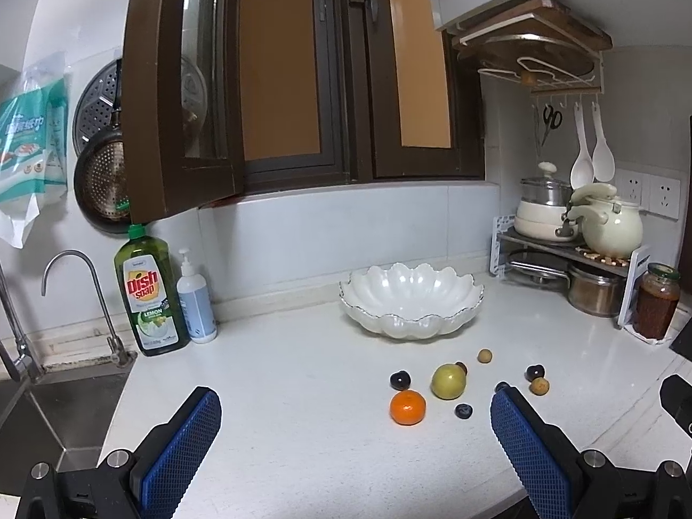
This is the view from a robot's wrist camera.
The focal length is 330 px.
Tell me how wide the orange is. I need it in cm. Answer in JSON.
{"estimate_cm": 4.4}

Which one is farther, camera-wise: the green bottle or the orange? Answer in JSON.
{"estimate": "green bottle"}

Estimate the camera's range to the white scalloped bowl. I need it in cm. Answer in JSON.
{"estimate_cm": 70.9}

